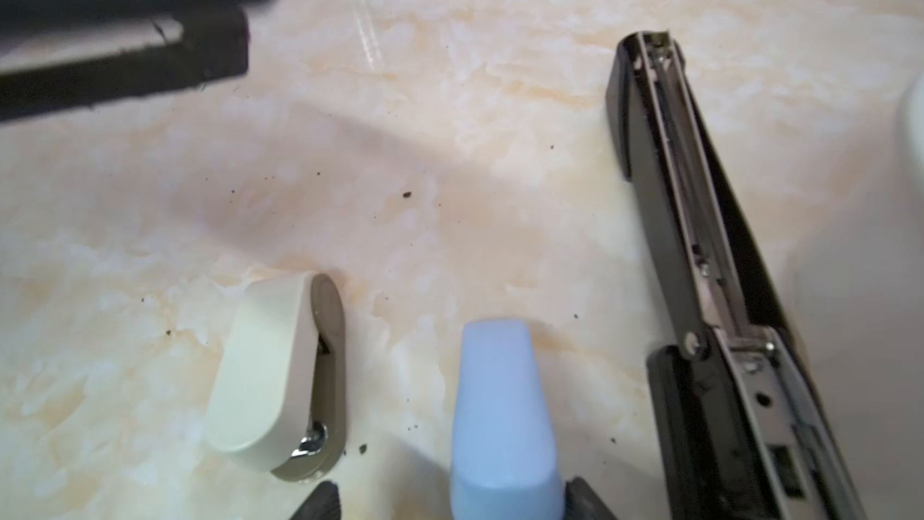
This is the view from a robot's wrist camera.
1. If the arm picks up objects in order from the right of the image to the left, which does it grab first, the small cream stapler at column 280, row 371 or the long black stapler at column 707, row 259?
The long black stapler.
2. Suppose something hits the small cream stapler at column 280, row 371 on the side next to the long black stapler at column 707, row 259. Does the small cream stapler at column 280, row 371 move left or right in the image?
Left.
